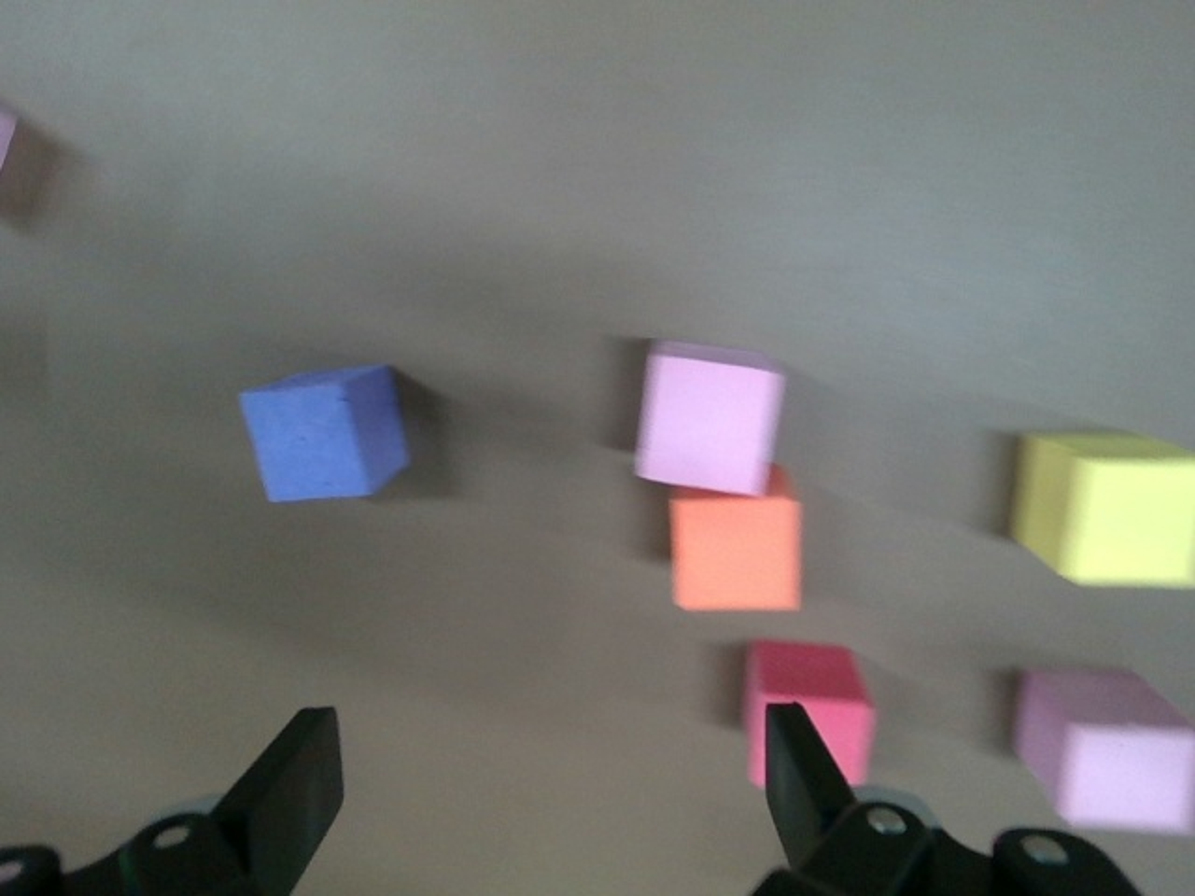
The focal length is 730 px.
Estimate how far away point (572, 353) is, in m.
0.408
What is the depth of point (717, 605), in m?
0.370
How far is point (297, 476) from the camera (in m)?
0.378
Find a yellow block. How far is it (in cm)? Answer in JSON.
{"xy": [1106, 499], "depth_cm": 34.2}
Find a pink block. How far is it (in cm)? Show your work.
Position in the image: (712, 400)
Edges: (643, 408), (776, 427)
Size in the image = √((776 − 643)² + (427 − 408)²) = 134 px
Physical size ≈ 6.4 cm
Depth = focal length × physical size / size in the image = 730 × 6.4 / 134 = 34.9 cm
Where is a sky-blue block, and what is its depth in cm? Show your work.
Position in the image: (325, 430)
Edges: (254, 448), (399, 423)
Size in the image = √((399 − 254)² + (448 − 423)²) = 147 px
Physical size ≈ 7.8 cm
Depth = focal length × physical size / size in the image = 730 × 7.8 / 147 = 38.7 cm
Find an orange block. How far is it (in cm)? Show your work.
Position in the image: (736, 542)
Edges: (673, 537), (798, 537)
Size in the image = 798 − 673 = 125 px
Physical size ≈ 6.2 cm
Depth = focal length × physical size / size in the image = 730 × 6.2 / 125 = 36.2 cm
